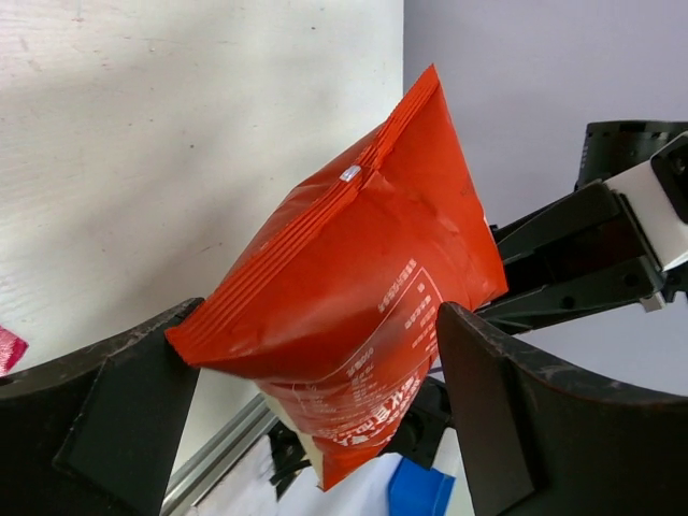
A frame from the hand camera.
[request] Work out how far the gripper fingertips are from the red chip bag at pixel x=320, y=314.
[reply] 0.025 m.
